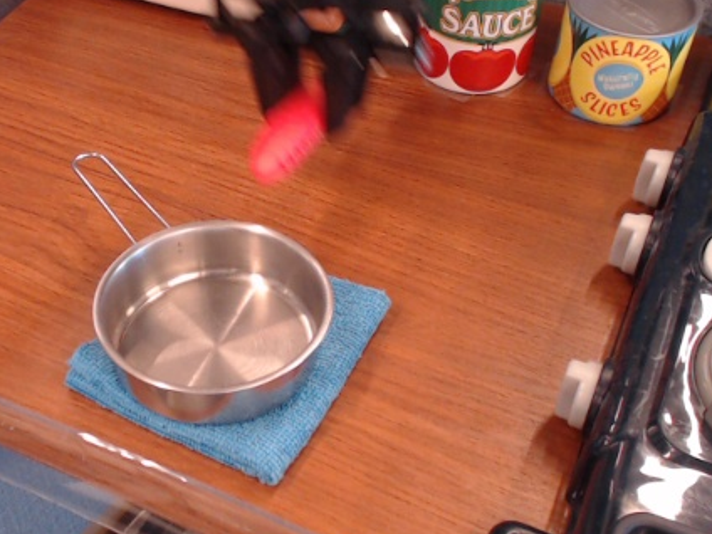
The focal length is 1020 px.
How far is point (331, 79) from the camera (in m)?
0.44
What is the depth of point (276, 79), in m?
0.46
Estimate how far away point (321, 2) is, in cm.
42.2
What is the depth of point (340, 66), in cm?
43.6
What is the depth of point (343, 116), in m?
0.45
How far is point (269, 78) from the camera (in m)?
0.46
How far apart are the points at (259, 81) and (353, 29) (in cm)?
5.3
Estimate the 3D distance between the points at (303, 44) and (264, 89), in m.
0.03
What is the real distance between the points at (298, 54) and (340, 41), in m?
0.05
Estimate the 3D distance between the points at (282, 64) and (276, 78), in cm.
0.8
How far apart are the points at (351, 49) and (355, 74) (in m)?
0.01
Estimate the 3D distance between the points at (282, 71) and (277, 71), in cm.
0.6
